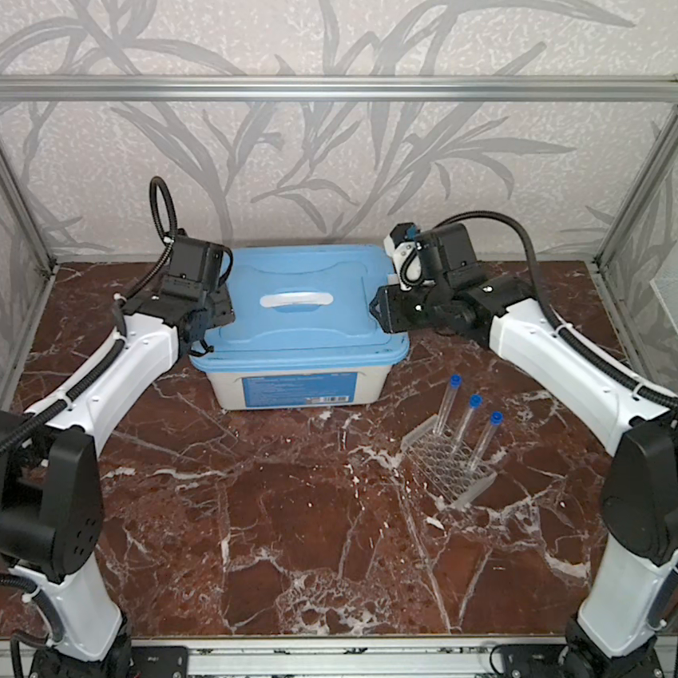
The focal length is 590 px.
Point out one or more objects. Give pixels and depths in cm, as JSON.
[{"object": "clear acrylic test tube rack", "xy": [454, 476], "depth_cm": 90.7}]
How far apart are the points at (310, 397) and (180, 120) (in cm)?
53.2
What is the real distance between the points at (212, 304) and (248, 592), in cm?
40.8
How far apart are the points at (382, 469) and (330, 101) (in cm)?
62.6
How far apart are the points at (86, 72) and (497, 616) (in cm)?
103.1
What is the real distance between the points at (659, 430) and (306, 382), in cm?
53.2
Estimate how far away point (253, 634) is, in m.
0.791
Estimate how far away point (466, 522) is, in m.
0.889
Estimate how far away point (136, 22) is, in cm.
90.5
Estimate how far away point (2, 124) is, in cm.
102.5
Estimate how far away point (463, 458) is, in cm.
93.8
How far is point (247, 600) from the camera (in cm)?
81.6
